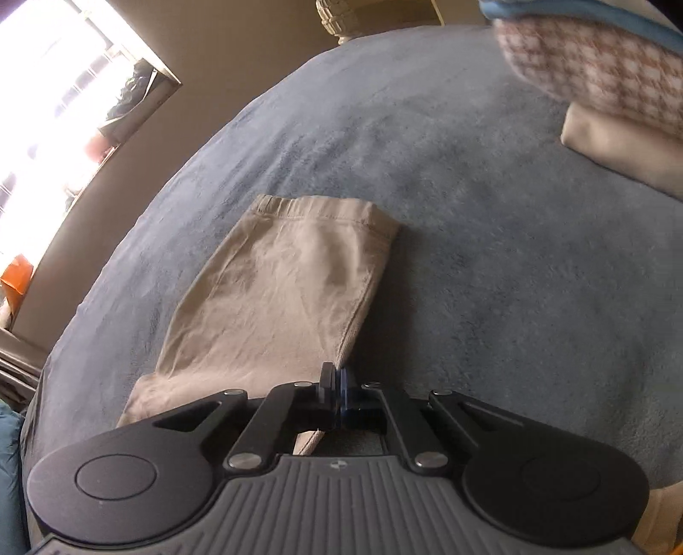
The point at (399, 99) farther than the point at (418, 330) by?
A) 4.6 centimetres
B) 7.2 centimetres
C) 11.4 centimetres
Answer: C
How far would I have to move to get from the point at (418, 330) to the point at (217, 449) in a straight line?
A) 17.1 centimetres
B) 11.4 centimetres
Answer: B
Which one is more in the foreground, the point at (405, 156) or the point at (376, 279)?
A) the point at (405, 156)
B) the point at (376, 279)
Answer: B
